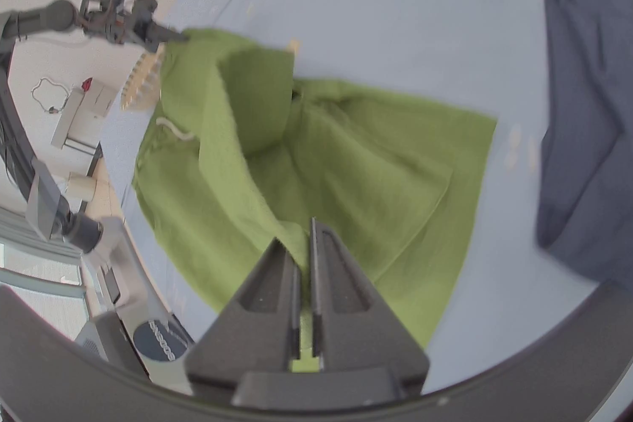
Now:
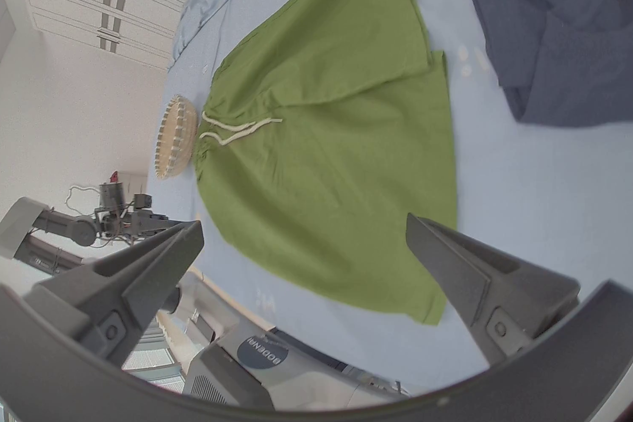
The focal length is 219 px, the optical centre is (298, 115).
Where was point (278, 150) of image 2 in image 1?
hidden
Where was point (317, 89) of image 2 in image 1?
[326, 90]
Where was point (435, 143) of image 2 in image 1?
[440, 228]
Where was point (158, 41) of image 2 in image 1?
out of view
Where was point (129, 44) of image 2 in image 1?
out of view
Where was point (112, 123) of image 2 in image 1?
hidden
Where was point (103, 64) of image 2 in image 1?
out of view
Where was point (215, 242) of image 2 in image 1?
hidden
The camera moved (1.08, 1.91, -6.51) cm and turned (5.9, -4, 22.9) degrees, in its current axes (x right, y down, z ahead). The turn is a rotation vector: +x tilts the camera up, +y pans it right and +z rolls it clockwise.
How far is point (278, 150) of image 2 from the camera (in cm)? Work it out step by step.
In image 1: hidden, so can't triangulate
Depth ≈ 32.7 cm
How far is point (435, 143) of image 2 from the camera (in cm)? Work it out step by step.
In image 1: (440, 228)
Lens distortion: too large to triangulate
Depth ≈ 17.9 cm
